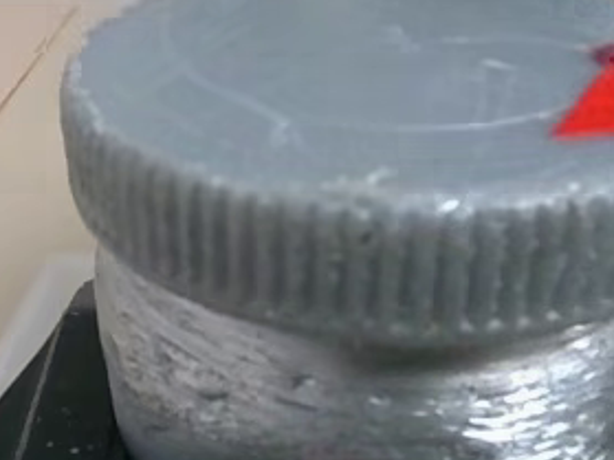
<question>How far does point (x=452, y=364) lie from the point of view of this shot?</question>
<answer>5.4 cm</answer>
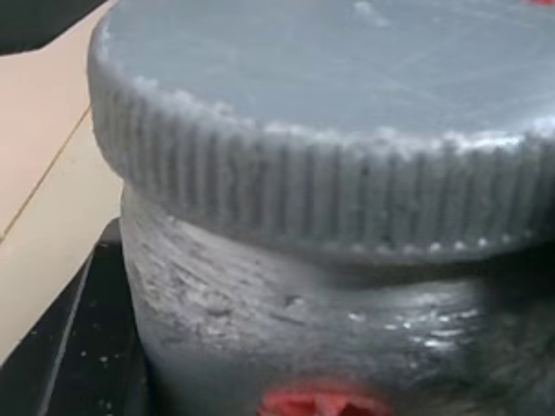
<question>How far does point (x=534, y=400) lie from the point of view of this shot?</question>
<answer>6.3 cm</answer>
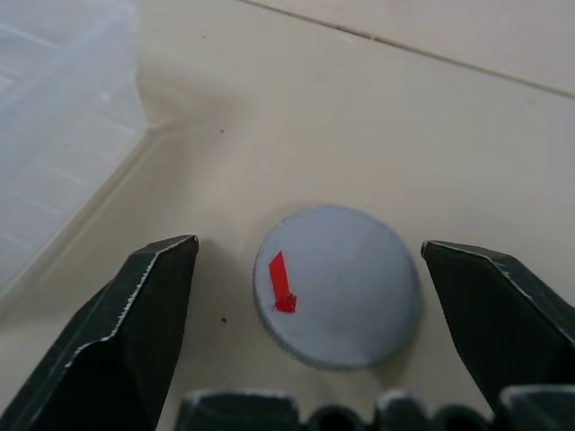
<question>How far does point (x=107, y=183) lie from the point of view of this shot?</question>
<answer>12.6 cm</answer>
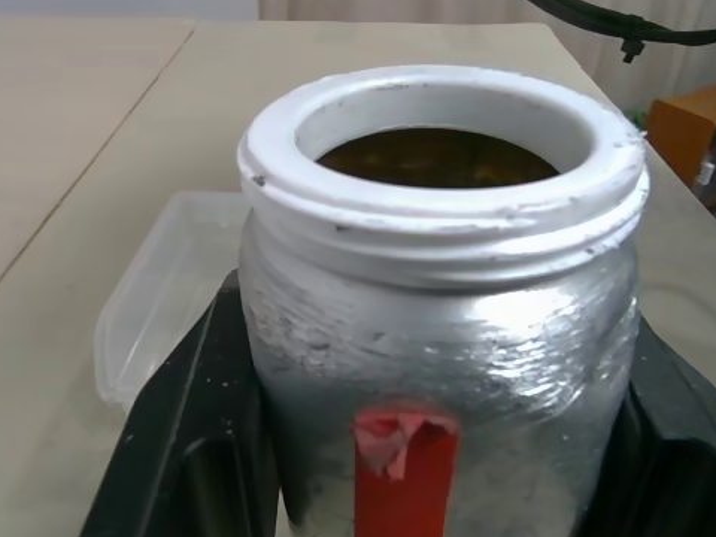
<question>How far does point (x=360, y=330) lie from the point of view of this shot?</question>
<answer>5.6 cm</answer>
